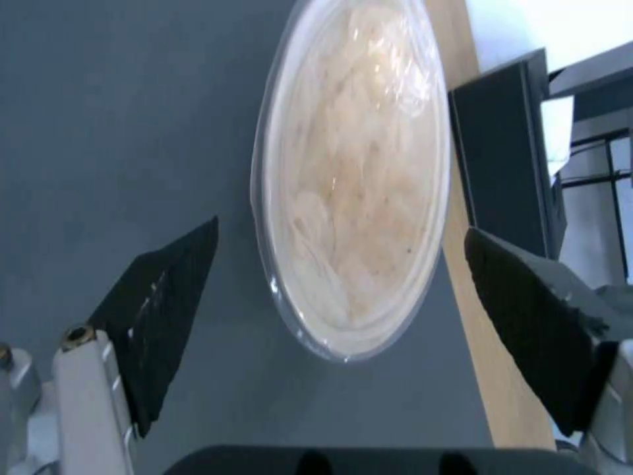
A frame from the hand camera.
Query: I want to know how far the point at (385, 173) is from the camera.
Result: 23.7cm
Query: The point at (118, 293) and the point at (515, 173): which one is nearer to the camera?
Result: the point at (118, 293)
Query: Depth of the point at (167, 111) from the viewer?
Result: 17.5cm
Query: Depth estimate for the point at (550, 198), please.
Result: 38.0cm
